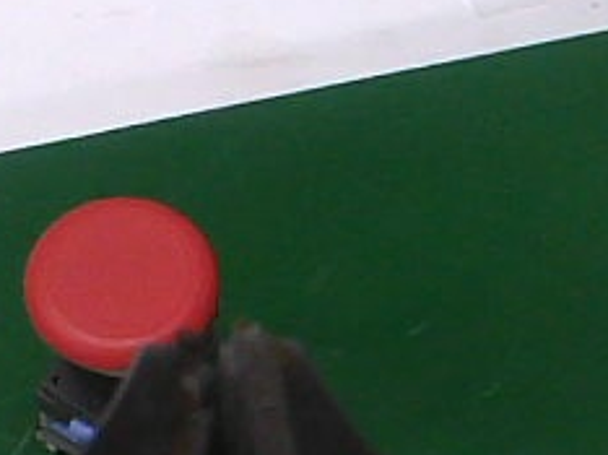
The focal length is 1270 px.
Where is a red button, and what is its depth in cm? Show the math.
Position in the image: (123, 271)
Edges: (35, 322), (204, 235)
Span in the image = √((204 - 35)² + (322 - 235)²) = 190 px
Actual span ≈ 3.8 cm
Distance = focal length × actual span / span in the image = 1270 × 3.8 / 190 = 25.4 cm
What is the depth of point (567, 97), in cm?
36.5
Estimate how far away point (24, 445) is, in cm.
30.4
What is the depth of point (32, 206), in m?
0.34
